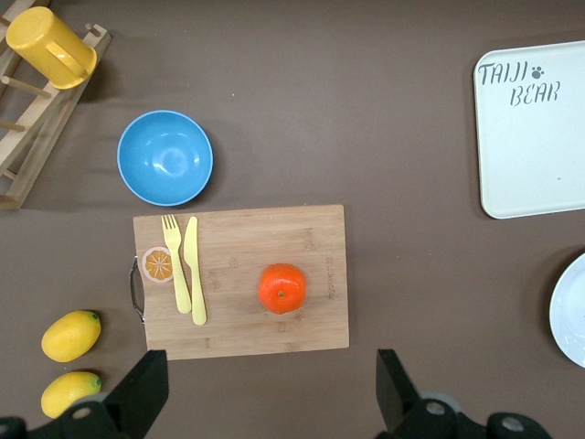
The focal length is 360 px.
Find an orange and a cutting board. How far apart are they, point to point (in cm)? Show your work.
Orange: at (283, 283), depth ≈ 50.9 cm
Cutting board: at (240, 241), depth ≈ 55.8 cm
Gap across the image ≈ 8.9 cm
Depth gap = 55.8 − 50.9 = 4.9 cm
Total distance = √(gap across the image² + depth gap²) = √(8.9² + 4.9²) = 10.2 cm
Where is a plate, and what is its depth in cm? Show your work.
Location: (528, 87)
Opposite edges: (528, 48), (538, 213)
Apparent span = √((538 − 528)² + (213 − 48)²) = 165 px
Physical span ≈ 26.5 cm
Depth = focal length × physical span ÷ apparent span = 360 × 26.5 ÷ 165 = 57.8 cm
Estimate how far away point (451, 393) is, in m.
0.61
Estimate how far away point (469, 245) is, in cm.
58.7
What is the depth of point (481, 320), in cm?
60.1
